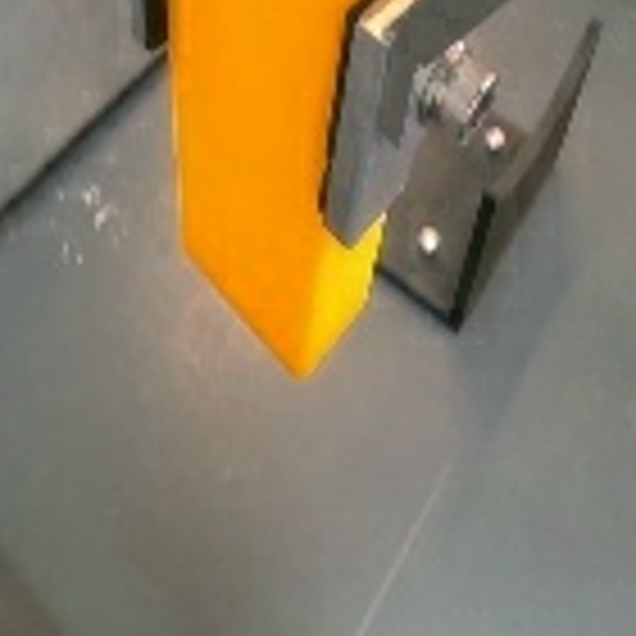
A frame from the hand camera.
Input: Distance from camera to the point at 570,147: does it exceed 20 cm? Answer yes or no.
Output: yes
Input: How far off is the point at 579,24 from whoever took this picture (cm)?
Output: The point at 579,24 sits about 49.8 cm away.
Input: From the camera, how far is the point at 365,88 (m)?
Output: It's 0.117 m away.
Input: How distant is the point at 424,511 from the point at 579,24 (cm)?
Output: They're about 30.1 cm apart.
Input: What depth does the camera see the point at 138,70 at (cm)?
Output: It's 42.9 cm away.
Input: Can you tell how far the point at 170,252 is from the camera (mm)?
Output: I'd estimate 381 mm.
